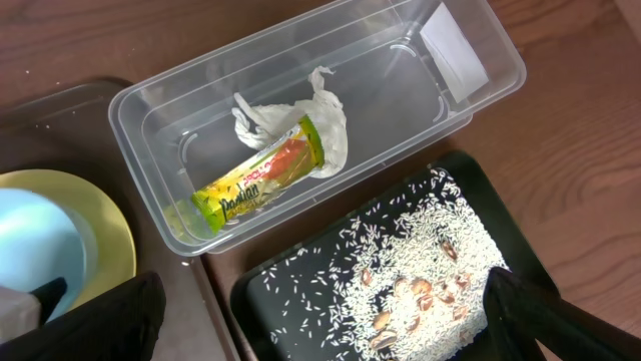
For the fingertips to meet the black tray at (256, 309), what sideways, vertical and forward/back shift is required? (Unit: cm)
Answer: 6.0 centimeters left; 17.4 centimeters down; 16.2 centimeters forward
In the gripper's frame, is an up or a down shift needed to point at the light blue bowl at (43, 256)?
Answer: down
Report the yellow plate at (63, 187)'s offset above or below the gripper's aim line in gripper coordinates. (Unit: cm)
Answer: 5.9 centimeters down
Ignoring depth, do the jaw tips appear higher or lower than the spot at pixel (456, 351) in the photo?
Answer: higher
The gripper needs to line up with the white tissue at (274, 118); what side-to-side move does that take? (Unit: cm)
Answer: 4.3 centimeters left
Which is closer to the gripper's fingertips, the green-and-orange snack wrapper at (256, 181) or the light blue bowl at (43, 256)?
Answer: the green-and-orange snack wrapper
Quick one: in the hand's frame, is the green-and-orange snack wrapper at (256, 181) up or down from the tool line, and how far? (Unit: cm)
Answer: 5.8 centimeters down
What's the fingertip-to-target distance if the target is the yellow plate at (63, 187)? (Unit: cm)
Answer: ~31.2 centimeters
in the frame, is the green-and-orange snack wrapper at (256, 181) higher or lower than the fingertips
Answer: higher
